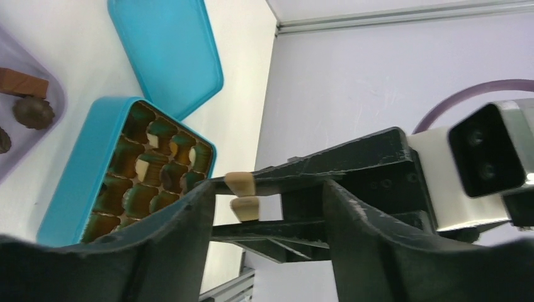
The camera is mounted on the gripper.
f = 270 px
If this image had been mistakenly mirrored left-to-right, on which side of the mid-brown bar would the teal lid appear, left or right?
left

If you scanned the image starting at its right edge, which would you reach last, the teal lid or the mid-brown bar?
the mid-brown bar

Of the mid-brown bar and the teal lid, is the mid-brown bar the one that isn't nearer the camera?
no

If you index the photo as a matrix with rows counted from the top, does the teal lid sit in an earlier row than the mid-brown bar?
yes

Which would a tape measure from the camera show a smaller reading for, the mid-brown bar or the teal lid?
the mid-brown bar

